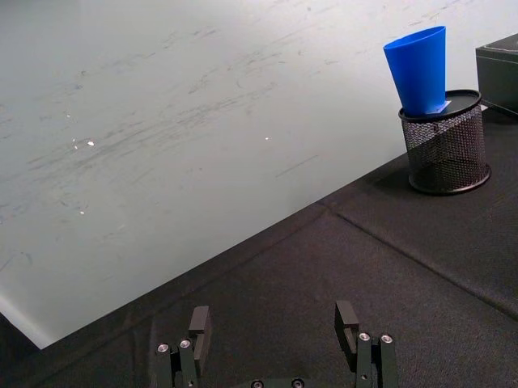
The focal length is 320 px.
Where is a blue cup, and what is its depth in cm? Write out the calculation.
Pixel: (418, 69)
Edge pixels: (414, 32), (414, 115)
Apparent size = 115 − 32 = 83 px
Real size ≈ 9.5 cm
Distance = focal length × real size ÷ apparent size = 320 × 9.5 ÷ 83 = 36.6 cm
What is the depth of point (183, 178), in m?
0.67
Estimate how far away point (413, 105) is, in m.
0.37
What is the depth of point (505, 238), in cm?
28.6
